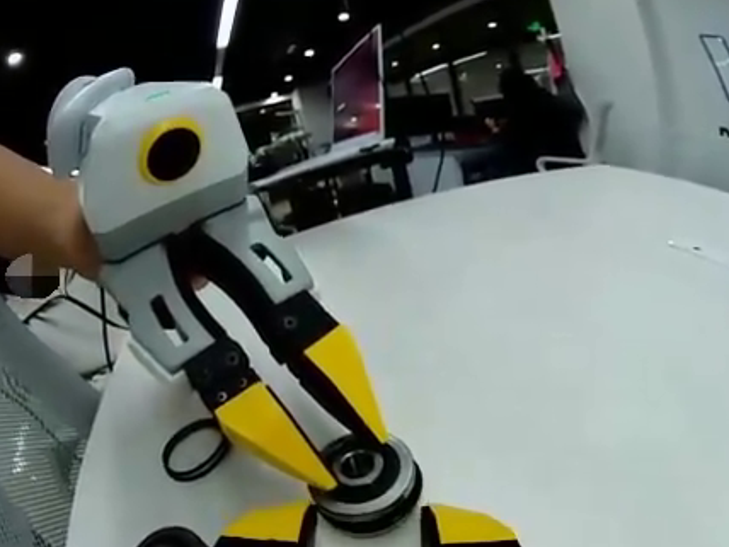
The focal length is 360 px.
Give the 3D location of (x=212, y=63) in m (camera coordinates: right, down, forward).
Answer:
(-1.686, -2.441, 3.327)

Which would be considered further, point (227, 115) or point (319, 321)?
point (319, 321)

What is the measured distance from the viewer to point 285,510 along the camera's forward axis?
9.2 centimetres

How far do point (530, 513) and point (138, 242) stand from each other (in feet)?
0.582

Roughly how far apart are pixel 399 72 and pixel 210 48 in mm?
2129

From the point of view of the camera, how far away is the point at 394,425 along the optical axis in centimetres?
16.2

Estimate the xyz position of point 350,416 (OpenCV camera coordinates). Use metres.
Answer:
(-0.006, 0.054, 0.130)

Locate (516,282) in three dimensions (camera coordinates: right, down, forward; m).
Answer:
(0.124, 0.004, 0.276)

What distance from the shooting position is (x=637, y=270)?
9.99 inches

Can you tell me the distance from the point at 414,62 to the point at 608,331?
14.193ft

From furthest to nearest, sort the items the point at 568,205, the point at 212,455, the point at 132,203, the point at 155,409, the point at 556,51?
the point at 556,51, the point at 568,205, the point at 155,409, the point at 212,455, the point at 132,203

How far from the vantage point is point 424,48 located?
355.9 centimetres

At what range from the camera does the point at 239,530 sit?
7.7 centimetres

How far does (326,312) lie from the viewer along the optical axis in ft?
0.474

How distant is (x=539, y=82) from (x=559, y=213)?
1.939 m

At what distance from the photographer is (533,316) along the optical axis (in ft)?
0.739

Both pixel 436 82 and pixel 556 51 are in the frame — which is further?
pixel 436 82

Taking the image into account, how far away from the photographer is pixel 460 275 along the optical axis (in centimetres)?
31.2

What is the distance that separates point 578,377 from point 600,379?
1.3cm

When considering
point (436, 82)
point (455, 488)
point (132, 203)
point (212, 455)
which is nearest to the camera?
point (132, 203)

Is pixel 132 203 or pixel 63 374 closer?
pixel 132 203

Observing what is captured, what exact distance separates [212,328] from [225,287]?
0.108ft

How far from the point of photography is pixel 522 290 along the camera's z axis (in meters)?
0.261
